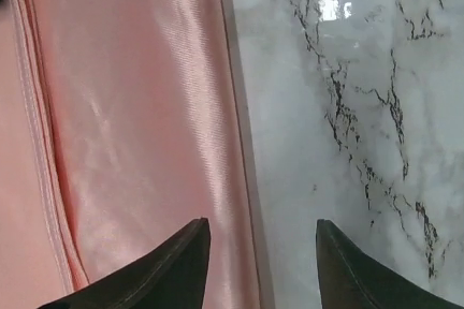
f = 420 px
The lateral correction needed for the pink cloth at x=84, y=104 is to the left.
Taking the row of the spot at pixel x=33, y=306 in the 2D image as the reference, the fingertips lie above it.
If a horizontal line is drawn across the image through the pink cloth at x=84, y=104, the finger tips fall below it.
